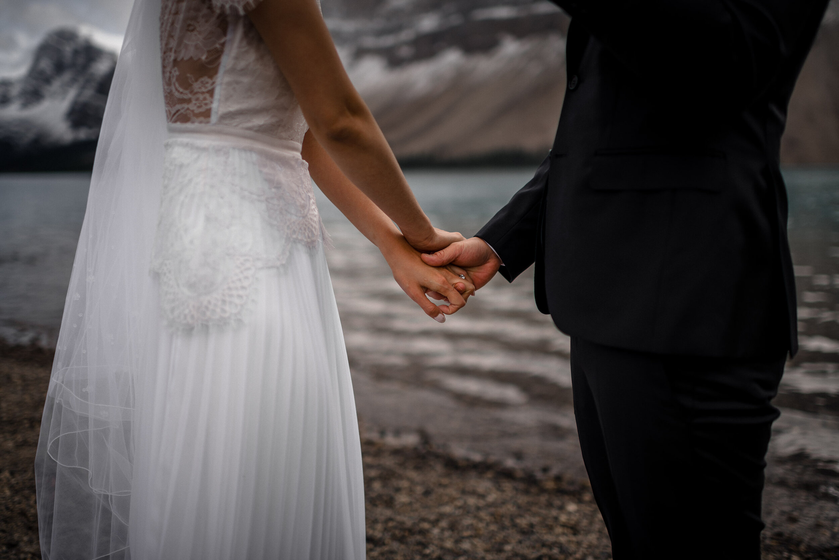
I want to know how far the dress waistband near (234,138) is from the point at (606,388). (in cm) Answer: ~75.0 centimetres
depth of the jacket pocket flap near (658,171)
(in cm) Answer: ~95.9 centimetres
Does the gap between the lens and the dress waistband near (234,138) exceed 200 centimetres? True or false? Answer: false
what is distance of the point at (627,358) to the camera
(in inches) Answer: ~39.3 inches
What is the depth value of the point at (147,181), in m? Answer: ~1.211 metres
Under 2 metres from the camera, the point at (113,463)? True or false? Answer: true
